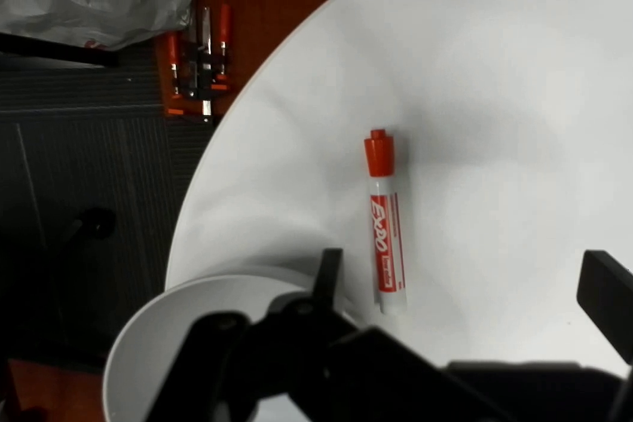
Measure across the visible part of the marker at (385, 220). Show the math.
Physical size: about 12.3 cm
Edges: (378, 129), (393, 314)
Size in the image = sqrt((393 - 378)^2 + (314 - 129)^2) = 186 px
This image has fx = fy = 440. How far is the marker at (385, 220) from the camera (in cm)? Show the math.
Distance = focal length * physical size / size in the image = 440 * 12.3 / 186 = 29.1 cm
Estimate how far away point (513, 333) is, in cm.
30.7
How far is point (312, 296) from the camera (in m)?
0.123
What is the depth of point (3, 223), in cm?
104.8
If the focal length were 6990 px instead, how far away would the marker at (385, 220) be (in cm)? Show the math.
Distance = focal length * physical size / size in the image = 6990 * 12.3 / 186 = 462.2 cm
